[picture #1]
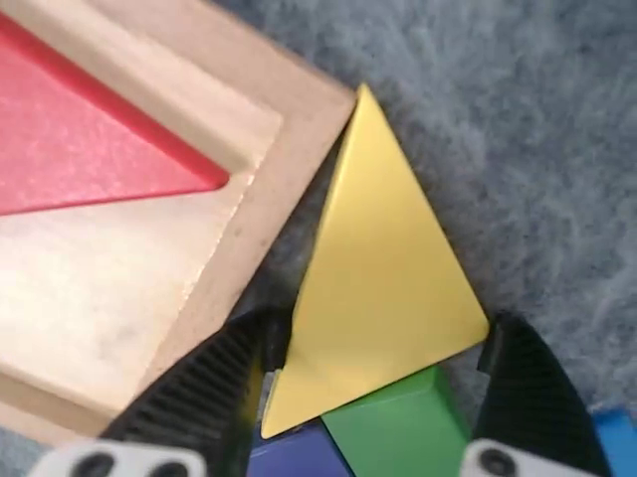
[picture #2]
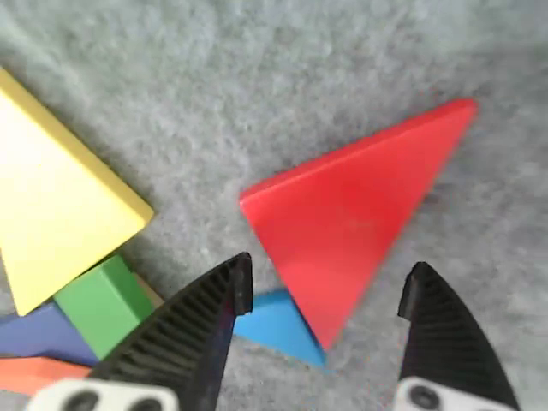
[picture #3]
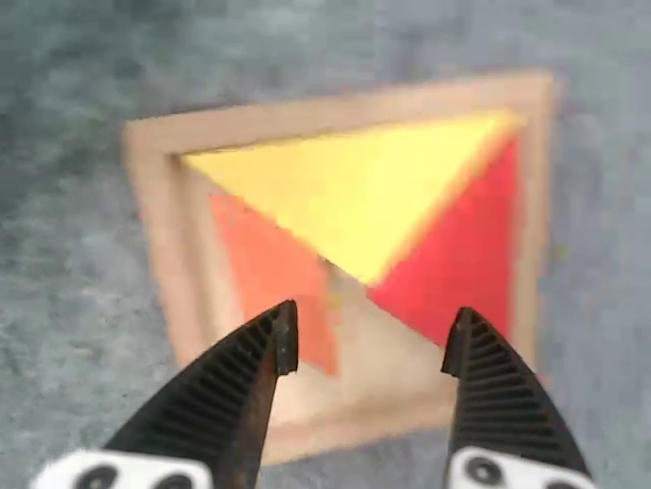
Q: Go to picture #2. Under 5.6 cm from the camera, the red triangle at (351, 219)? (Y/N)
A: N.
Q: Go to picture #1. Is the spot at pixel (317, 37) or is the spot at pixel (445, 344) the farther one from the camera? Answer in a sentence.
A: It's the spot at pixel (445, 344).
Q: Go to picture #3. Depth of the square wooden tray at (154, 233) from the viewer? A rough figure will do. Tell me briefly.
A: About 14 cm.
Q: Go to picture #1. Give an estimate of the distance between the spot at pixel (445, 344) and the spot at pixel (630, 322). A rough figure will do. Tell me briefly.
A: Somewhere around 5 cm.
